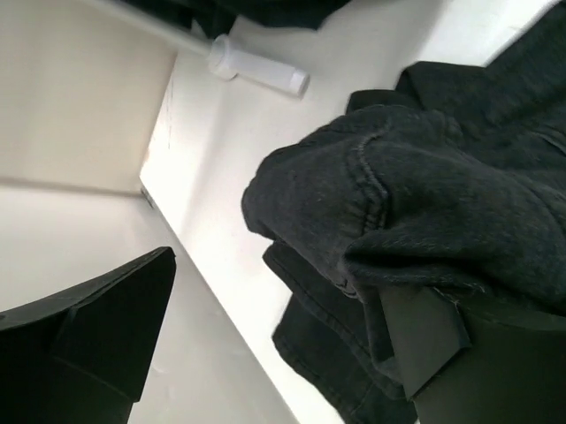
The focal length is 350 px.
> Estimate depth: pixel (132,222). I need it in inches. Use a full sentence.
From where the picture was taken, pixel (132,222) is about 26.8 in away.
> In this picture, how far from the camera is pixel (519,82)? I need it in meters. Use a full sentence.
The range from the camera to pixel (519,82) is 0.237 m.
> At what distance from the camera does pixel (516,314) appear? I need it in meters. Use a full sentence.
Pixel (516,314) has a depth from the camera of 0.073 m.
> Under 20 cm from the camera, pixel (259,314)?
No
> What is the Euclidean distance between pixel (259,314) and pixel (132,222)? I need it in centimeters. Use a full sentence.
The straight-line distance between pixel (259,314) and pixel (132,222) is 37.0 cm.
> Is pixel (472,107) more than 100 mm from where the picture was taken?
Yes
